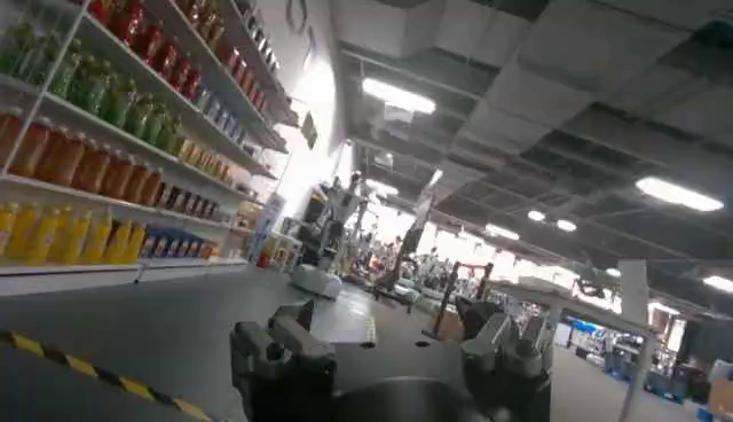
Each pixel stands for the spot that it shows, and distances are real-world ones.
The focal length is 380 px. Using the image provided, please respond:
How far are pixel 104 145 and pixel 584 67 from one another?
4108 mm

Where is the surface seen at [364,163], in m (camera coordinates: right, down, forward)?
(-0.173, -1.540, 10.614)

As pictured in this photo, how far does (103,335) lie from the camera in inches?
55.64

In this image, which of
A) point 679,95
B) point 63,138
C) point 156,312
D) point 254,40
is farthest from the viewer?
point 679,95

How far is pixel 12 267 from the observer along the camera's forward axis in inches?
55.76

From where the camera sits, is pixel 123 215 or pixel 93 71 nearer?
pixel 93 71

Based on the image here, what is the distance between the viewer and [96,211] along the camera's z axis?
187.4 centimetres

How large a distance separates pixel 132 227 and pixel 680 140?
5.968 m

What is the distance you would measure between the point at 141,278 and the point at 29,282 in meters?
0.827

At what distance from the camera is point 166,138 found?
2046mm

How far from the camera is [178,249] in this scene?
277.5cm

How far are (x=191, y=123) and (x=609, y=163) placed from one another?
5976 millimetres

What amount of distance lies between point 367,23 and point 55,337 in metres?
4.844

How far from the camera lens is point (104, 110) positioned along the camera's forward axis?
160.7 centimetres

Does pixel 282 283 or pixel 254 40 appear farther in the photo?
pixel 282 283

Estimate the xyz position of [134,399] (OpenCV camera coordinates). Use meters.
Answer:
(-0.678, 0.517, 1.075)

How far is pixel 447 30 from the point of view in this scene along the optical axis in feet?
15.585

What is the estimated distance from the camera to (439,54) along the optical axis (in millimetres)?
5546

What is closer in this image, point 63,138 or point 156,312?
point 63,138

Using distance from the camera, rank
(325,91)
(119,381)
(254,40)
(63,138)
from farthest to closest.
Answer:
1. (325,91)
2. (254,40)
3. (63,138)
4. (119,381)

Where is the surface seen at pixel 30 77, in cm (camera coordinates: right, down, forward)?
(-116.3, -48.1, 128.3)

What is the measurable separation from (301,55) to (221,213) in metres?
2.370

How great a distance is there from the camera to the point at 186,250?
9.488 feet
